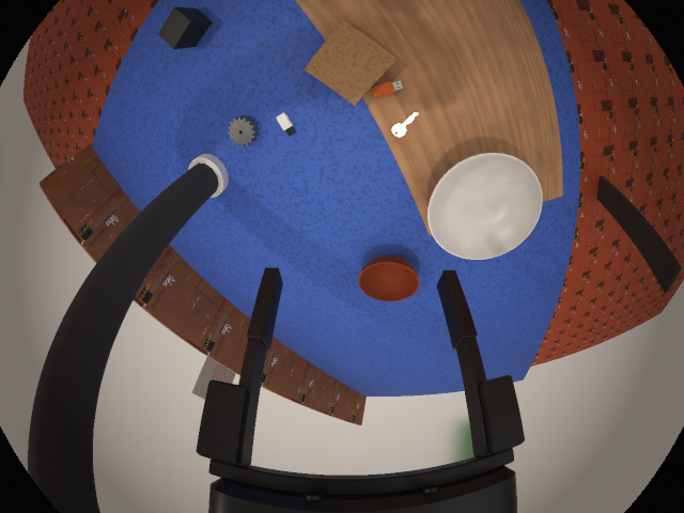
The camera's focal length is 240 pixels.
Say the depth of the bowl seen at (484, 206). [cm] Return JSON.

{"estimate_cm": 34.6}

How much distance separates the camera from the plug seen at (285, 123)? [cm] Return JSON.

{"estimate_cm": 31.1}

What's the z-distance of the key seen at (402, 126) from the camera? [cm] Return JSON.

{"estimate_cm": 29.0}

